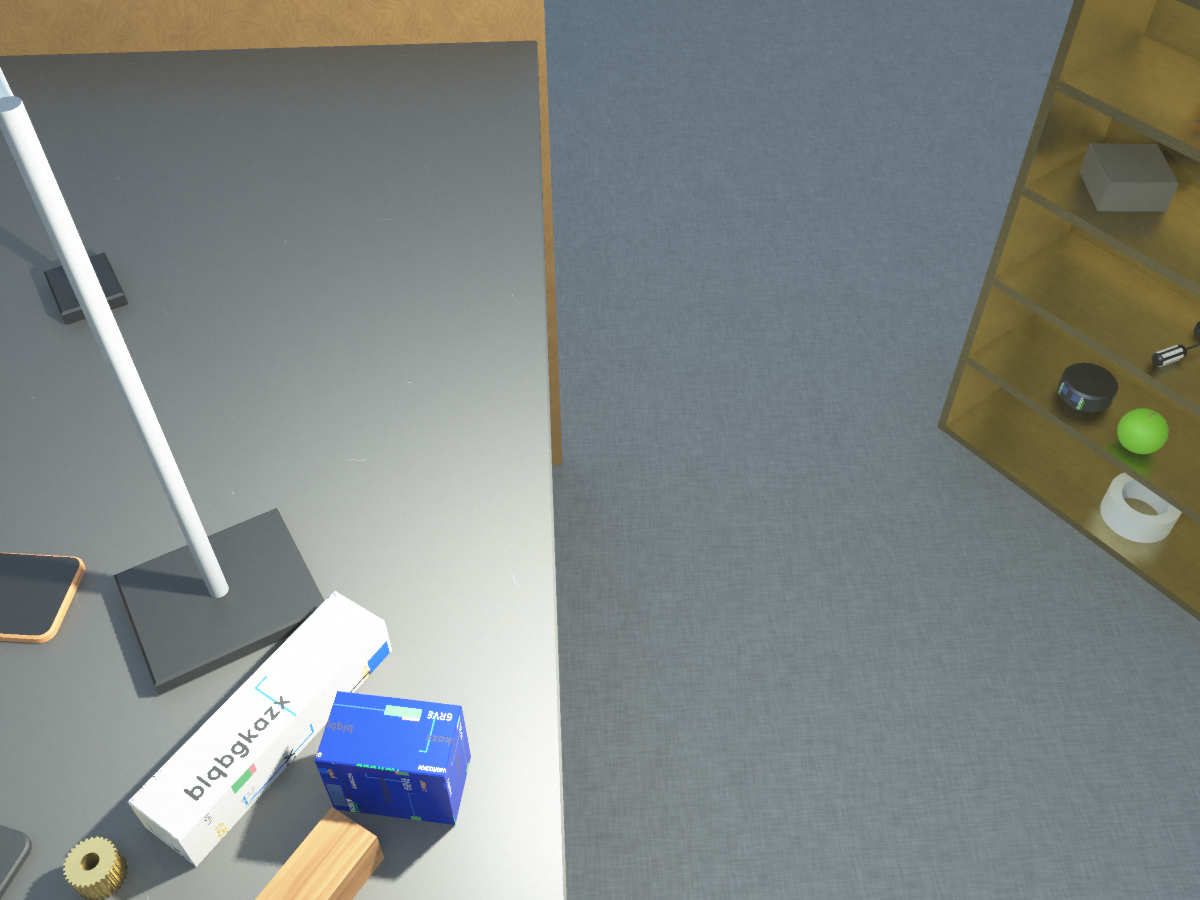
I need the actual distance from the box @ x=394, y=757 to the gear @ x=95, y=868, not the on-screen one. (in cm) ~19.3cm
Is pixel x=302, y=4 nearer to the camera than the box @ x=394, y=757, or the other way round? The box @ x=394, y=757
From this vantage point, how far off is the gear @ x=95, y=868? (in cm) ~68.5cm
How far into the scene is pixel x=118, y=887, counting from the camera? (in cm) ~69.8cm
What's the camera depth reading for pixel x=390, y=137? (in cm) ~124.8cm
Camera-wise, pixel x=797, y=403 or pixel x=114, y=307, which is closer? Pixel x=114, y=307
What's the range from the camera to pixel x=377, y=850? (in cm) ~69.8cm
